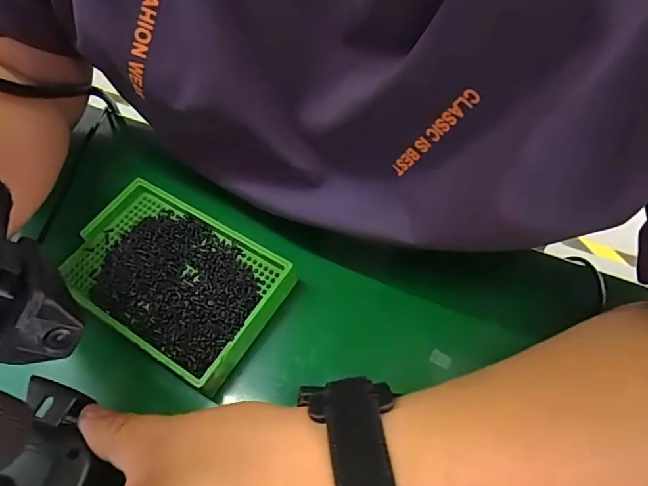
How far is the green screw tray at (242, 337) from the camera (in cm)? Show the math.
Edge pixels: (92, 219), (258, 336)
True size: about 13.3 cm
Size in the image = sqrt((258 - 92)^2 + (336 - 219)^2) = 203 px
Focal length: about 450 px
Distance = focal length * true size / size in the image = 450 * 13.3 / 203 = 29.5 cm
